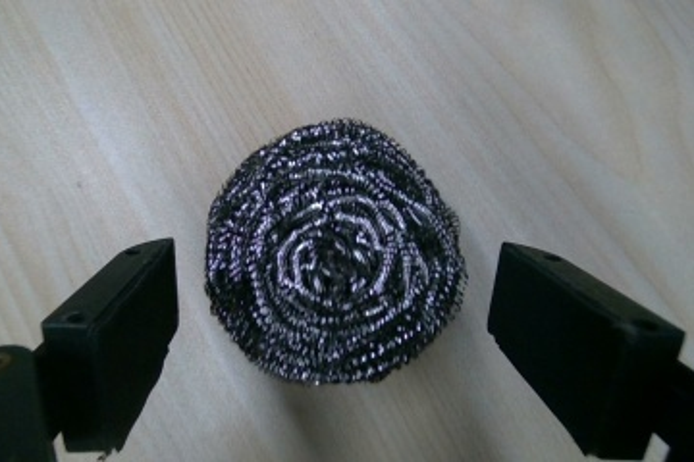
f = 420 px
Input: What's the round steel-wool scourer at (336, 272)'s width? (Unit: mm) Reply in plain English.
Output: Side to side, the width of the round steel-wool scourer at (336, 272) is about 53 millimeters.
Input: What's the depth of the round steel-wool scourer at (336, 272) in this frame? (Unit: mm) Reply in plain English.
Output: The round steel-wool scourer at (336, 272) has a depth from the camera of 84 millimeters.
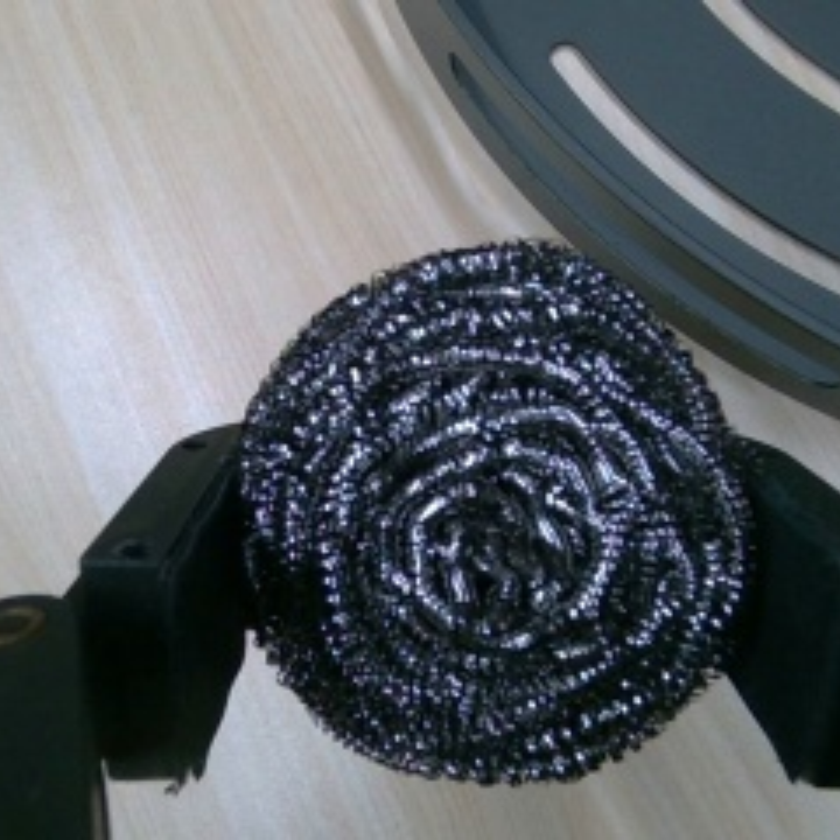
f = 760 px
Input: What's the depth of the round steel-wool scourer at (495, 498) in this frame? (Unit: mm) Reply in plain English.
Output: The round steel-wool scourer at (495, 498) has a depth from the camera of 62 millimeters.
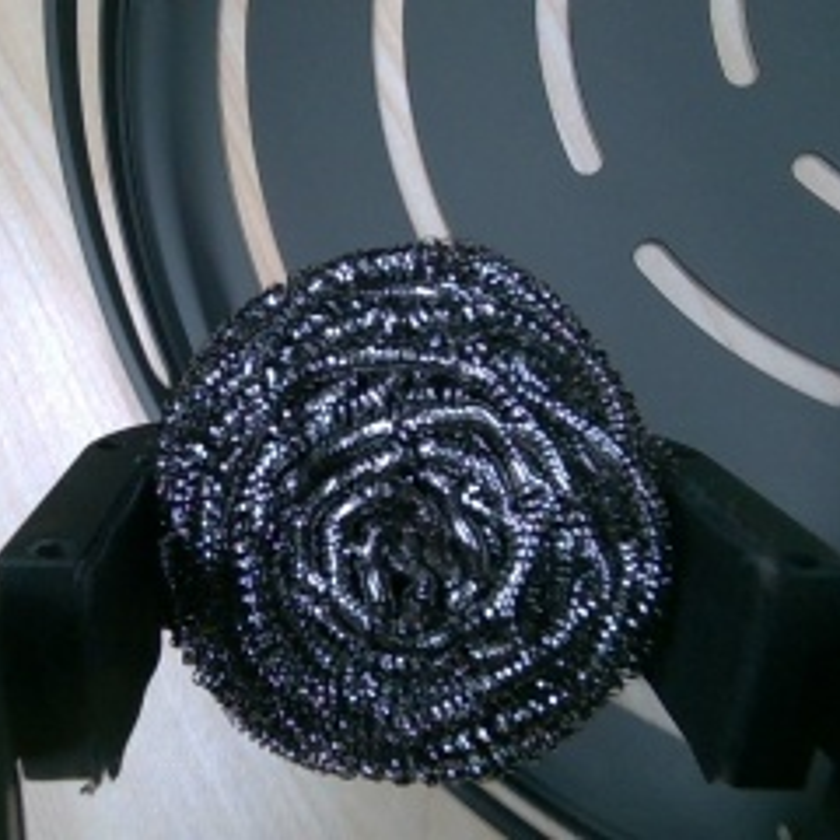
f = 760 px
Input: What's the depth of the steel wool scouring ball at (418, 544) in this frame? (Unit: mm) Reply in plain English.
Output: The steel wool scouring ball at (418, 544) has a depth from the camera of 63 millimeters.
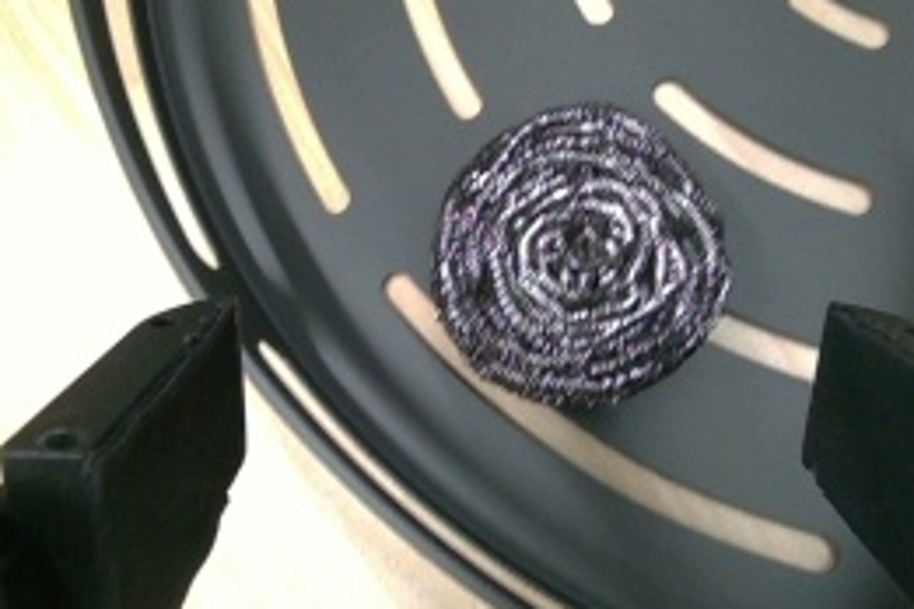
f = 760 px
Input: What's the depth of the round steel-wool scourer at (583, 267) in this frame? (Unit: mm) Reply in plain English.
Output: The round steel-wool scourer at (583, 267) has a depth from the camera of 141 millimeters.
